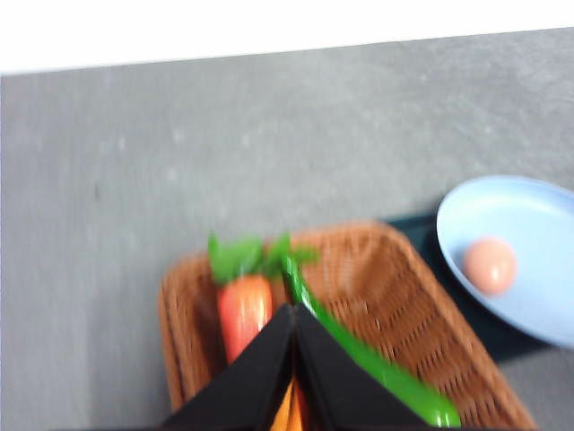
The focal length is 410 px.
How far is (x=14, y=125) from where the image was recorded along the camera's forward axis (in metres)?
0.500

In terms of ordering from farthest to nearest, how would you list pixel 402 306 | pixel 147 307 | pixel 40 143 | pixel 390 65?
pixel 390 65 > pixel 40 143 > pixel 147 307 > pixel 402 306

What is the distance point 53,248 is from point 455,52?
71.4 cm

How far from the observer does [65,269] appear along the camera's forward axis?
1.201 feet

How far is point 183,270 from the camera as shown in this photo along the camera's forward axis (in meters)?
0.295

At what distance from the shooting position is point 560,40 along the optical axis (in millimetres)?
839

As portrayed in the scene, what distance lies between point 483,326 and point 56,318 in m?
0.360

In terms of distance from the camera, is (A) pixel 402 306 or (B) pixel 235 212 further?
(B) pixel 235 212

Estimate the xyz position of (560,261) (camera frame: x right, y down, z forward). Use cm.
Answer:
(26.4, 4.7, 41.2)

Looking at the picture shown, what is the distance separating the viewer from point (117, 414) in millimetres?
289

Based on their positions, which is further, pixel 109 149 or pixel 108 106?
pixel 108 106

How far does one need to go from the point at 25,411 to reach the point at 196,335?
13.2 cm

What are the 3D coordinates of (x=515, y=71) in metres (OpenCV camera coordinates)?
(0.380, -0.252, 0.720)

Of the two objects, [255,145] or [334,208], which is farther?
[255,145]

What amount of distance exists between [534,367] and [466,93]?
17.70 inches

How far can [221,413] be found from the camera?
0.233ft

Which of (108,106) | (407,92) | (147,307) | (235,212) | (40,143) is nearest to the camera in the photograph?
(147,307)

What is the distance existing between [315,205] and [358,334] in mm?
161

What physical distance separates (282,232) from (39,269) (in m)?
0.222

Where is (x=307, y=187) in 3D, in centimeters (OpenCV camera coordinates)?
(1.0, -3.2, 46.9)

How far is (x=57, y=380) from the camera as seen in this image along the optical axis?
0.987 feet

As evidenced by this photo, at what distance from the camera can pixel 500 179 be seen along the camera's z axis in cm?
45.5

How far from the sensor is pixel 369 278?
352 millimetres
